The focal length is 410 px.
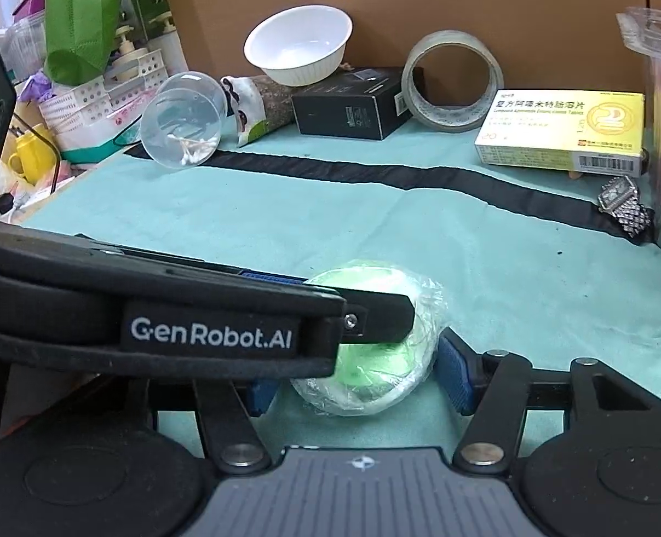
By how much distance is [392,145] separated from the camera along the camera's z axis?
0.35 m

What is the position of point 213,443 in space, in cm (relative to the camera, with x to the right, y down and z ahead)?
(-2.1, 3.0, 6.4)

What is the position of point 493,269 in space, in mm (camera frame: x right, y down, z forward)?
(85, 1, 201)

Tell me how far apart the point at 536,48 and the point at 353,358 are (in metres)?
0.34

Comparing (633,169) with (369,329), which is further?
(633,169)

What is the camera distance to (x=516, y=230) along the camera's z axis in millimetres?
220

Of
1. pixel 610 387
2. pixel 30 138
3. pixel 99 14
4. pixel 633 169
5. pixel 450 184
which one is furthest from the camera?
pixel 30 138

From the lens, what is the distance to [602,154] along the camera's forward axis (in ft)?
0.69

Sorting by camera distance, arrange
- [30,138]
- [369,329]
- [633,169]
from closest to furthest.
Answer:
[369,329]
[633,169]
[30,138]

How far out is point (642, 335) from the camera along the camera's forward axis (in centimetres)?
14.2

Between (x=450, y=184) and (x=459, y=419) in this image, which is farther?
(x=450, y=184)

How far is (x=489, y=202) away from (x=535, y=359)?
0.407 feet

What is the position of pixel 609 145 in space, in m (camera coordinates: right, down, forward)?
(0.178, -0.077, 0.209)

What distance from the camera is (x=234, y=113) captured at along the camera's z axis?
41.7 centimetres

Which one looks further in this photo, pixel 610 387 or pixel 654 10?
pixel 654 10

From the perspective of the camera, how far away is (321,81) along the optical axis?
16.00 inches

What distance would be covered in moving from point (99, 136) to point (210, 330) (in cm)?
67.3

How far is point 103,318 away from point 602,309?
193 mm

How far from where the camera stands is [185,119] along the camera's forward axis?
42.4cm

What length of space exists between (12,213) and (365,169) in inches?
22.26

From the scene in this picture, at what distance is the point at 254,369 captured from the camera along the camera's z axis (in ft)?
0.28

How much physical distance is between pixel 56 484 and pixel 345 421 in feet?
0.40

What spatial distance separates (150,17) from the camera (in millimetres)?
620
